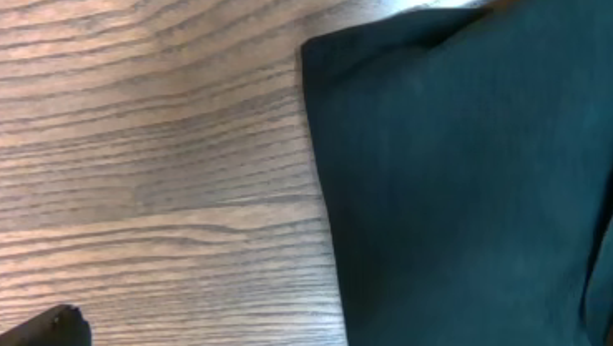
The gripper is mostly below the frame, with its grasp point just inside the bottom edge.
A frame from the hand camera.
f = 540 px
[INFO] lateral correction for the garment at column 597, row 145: Right.
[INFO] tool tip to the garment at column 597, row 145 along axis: 4.4 inches.
